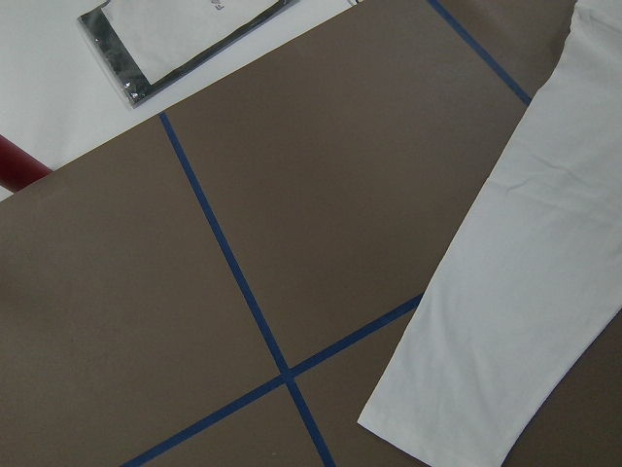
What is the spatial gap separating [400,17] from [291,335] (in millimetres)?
448

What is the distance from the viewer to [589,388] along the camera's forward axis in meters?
0.423

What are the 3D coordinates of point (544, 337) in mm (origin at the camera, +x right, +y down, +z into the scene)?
(230, 100, 446)

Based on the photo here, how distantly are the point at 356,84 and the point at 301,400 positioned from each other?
39.5cm

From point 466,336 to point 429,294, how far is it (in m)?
0.056

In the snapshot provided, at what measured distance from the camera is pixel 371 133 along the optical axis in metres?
0.561

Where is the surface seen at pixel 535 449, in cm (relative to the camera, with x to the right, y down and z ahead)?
(20.7, 19.6, 41.5)

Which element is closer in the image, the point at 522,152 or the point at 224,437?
the point at 224,437

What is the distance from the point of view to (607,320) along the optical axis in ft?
1.447

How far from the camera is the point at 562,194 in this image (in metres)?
0.492

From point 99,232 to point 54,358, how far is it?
6.25 inches

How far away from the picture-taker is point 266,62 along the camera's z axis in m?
0.629

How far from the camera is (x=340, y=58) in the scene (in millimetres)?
610

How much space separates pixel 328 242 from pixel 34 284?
1.224 feet

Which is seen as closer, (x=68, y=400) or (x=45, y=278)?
(x=68, y=400)

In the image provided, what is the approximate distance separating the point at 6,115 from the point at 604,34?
3.141ft

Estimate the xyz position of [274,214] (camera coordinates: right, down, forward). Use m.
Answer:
(-0.044, -0.026, 0.544)

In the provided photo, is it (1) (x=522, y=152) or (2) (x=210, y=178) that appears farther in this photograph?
(2) (x=210, y=178)

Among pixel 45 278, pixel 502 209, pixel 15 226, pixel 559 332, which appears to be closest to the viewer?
pixel 559 332

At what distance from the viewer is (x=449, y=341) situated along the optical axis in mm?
460

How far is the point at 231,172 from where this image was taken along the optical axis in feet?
1.886

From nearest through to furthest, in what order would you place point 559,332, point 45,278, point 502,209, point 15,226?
1. point 559,332
2. point 502,209
3. point 45,278
4. point 15,226

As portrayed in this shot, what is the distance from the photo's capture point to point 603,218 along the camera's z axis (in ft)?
1.560
